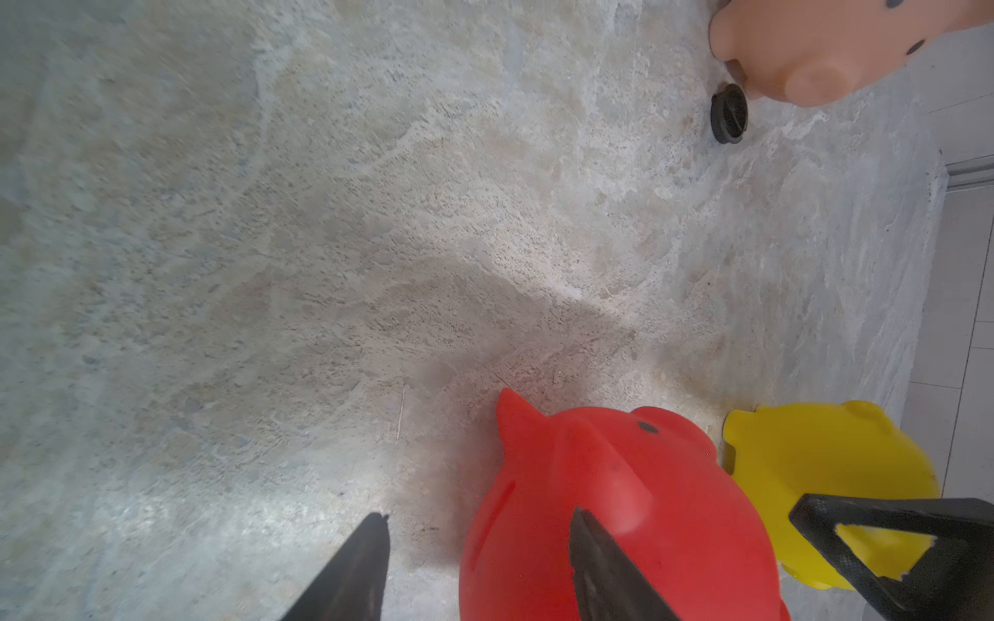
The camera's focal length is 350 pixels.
Input: How far forward is the peach-pink piggy bank at pixel (809,48), measured from the fingertips along where the gripper points, in centimeters? Roughly is fine. Format: JSON
Output: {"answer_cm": 17}
Input: Which way should the end effector shift to line up with the peach-pink piggy bank at pixel (809,48), left or right? Format: JSON
Output: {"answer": "right"}
